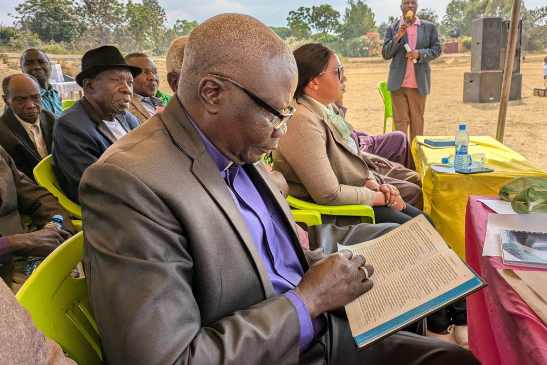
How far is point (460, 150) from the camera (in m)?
2.736
